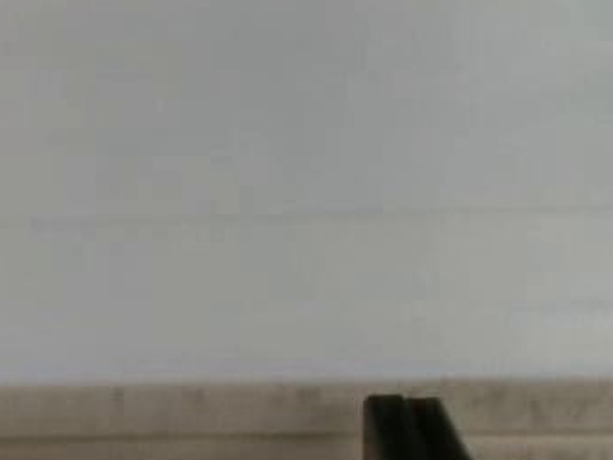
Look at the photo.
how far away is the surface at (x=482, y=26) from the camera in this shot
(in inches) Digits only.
13.8
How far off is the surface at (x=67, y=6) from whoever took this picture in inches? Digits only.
14.2
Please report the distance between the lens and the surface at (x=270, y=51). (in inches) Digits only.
13.2
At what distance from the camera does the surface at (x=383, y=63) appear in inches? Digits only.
13.1
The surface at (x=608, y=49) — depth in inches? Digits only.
13.3
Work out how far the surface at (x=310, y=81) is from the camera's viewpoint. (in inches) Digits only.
12.8
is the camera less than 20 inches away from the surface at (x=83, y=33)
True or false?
true
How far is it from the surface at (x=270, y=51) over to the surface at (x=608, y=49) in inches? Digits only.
4.0
